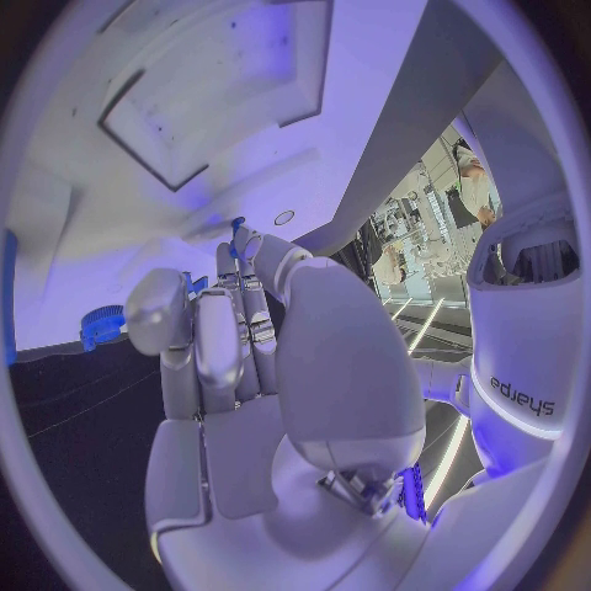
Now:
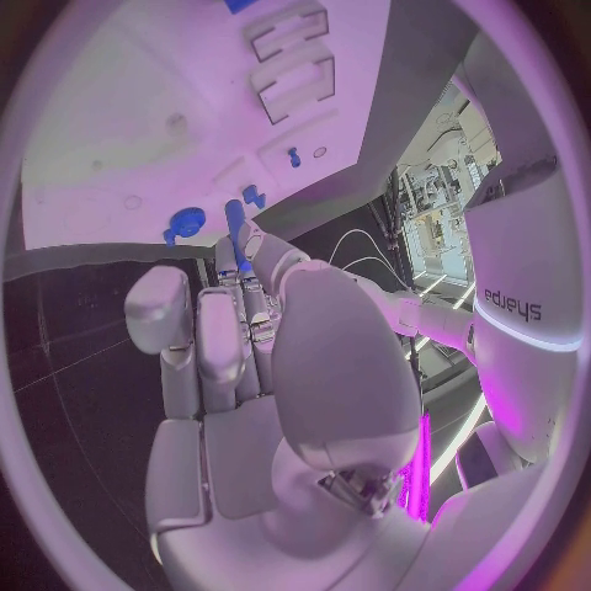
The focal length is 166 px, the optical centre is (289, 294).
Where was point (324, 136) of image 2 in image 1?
[292, 194]
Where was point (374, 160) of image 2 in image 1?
[352, 213]
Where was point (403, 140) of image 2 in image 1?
[387, 188]
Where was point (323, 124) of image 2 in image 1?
[291, 178]
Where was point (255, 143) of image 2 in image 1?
[170, 222]
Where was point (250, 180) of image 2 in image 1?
[180, 268]
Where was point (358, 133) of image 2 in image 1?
[341, 186]
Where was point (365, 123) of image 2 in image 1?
[352, 172]
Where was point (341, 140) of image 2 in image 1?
[317, 198]
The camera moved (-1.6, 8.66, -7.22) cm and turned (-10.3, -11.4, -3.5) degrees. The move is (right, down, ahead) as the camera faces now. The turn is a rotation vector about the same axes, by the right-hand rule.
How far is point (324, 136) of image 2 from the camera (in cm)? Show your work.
In image 1: (292, 194)
Lens distortion: too large to triangulate
Estimated depth ≈ 18.8 cm
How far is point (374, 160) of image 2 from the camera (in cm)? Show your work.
In image 1: (352, 213)
Lens distortion: too large to triangulate
Estimated depth ≈ 30.6 cm
